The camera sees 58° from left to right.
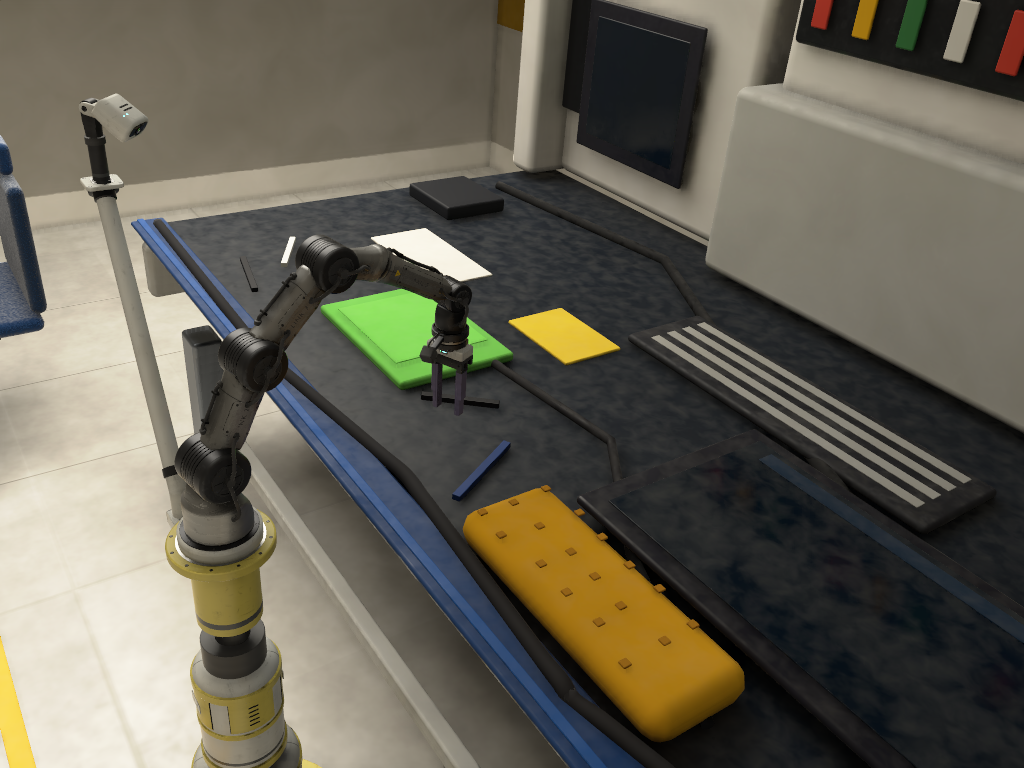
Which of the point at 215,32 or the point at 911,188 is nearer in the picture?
the point at 911,188

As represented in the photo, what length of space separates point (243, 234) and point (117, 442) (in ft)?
3.009

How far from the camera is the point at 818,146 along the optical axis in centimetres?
237.5

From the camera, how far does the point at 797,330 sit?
8.365 ft

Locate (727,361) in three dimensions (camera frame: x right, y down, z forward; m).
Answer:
(0.542, -0.057, 2.306)

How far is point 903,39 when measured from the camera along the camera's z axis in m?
2.187

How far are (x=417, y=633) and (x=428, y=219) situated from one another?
53.17 inches

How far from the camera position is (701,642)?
1420 millimetres

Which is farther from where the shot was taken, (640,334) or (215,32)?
(215,32)

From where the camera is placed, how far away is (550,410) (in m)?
2.101

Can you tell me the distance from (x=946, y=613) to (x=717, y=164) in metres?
1.714

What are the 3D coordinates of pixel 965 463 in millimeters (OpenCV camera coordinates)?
(1008, 177, 2038)

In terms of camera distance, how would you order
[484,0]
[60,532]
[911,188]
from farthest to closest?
[484,0] → [60,532] → [911,188]

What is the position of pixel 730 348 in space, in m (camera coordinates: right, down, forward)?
(0.564, -0.092, 2.367)

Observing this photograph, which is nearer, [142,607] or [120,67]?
[142,607]

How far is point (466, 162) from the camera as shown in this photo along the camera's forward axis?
19.611 feet

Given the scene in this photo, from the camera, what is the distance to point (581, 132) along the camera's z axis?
10.902ft

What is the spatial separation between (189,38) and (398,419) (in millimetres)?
3508

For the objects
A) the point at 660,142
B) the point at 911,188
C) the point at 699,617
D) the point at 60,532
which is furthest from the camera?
the point at 660,142

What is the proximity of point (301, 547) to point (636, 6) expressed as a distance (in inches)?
79.39

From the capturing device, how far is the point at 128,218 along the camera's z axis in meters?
4.890

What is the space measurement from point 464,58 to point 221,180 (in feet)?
5.449

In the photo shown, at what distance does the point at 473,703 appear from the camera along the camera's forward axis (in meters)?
2.338
